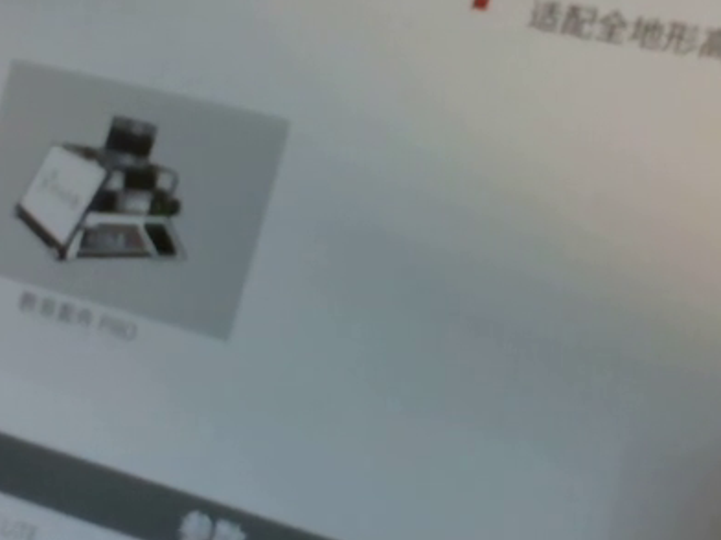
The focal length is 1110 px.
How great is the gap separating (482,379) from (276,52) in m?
0.051

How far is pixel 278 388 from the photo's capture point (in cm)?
13.8

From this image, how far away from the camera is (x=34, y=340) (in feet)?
0.494

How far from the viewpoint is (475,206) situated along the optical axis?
136mm

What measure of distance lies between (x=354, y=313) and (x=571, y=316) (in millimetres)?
26

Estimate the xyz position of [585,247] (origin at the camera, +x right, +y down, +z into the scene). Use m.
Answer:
(0.026, -0.003, 0.131)

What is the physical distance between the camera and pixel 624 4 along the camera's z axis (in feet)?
0.446

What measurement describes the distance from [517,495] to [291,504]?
0.028 meters

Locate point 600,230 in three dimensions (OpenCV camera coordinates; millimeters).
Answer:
(28, -5, 131)

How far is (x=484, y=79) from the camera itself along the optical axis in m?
0.139

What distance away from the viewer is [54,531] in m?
0.144

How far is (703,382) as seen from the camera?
0.125 metres

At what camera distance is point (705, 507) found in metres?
0.122

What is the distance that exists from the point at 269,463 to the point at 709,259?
57mm

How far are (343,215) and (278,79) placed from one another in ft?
0.068

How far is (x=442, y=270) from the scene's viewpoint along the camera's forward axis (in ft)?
0.444

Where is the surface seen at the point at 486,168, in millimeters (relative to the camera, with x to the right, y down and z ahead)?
(15, -12, 136)
